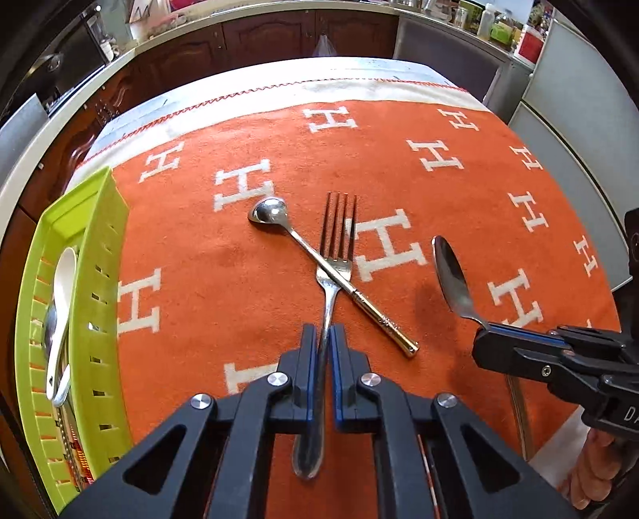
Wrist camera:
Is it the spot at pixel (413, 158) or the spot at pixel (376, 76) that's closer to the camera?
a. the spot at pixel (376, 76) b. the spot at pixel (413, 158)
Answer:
b. the spot at pixel (413, 158)
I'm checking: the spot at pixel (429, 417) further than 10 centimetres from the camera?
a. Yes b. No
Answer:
b. No
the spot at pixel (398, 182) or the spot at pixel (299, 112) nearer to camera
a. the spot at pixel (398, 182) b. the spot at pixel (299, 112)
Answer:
a. the spot at pixel (398, 182)
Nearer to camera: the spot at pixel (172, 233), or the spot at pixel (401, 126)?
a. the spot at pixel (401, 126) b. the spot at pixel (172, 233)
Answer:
b. the spot at pixel (172, 233)
